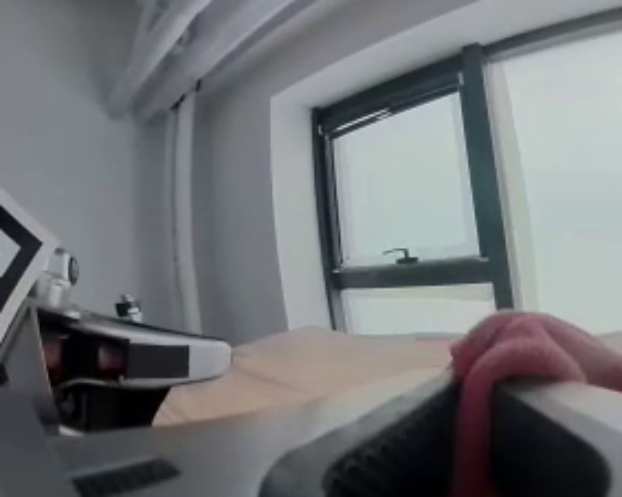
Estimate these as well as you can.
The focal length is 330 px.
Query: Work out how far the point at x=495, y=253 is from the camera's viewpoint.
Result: Approximately 1065 millimeters.
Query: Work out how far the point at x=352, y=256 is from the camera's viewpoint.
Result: Approximately 1762 millimeters.
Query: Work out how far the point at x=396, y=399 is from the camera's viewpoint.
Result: Approximately 88 millimeters.
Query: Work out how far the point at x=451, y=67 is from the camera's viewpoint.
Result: Approximately 1165 millimeters.
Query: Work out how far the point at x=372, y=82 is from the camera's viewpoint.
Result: Approximately 1470 millimeters.
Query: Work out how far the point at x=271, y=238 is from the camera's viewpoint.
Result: Approximately 1651 millimeters.
